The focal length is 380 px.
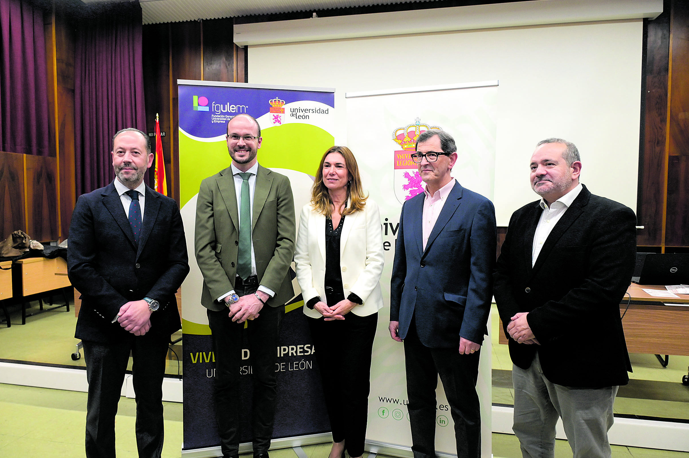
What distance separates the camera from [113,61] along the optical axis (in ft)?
18.6

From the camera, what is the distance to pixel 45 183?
220 inches

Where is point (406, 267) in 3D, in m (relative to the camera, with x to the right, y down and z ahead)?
(0.34, 0.21, 2.09)

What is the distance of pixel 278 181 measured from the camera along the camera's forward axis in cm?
222

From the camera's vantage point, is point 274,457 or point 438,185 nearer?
point 438,185

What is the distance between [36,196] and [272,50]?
4053 mm

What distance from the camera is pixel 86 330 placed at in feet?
5.93

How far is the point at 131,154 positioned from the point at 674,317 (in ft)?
11.8

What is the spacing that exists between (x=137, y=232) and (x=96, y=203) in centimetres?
24

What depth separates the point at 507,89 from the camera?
5.14 meters

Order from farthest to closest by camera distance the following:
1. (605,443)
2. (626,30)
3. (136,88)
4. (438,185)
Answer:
(136,88), (626,30), (438,185), (605,443)

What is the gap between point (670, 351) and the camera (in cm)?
272

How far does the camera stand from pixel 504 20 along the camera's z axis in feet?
16.2

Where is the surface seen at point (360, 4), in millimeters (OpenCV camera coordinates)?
(223, -3199, 5393)

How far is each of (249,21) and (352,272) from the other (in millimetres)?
5180

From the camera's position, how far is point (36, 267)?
4832 mm

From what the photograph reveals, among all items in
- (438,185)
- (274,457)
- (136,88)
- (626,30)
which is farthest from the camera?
(136,88)

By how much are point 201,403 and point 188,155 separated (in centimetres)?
155

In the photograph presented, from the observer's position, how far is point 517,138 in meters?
5.21

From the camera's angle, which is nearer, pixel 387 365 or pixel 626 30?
pixel 387 365

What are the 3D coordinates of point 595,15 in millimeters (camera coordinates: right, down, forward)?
(3108, -2649, 4720)

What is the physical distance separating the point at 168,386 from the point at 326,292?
177 centimetres

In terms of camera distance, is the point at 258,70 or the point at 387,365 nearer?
the point at 387,365
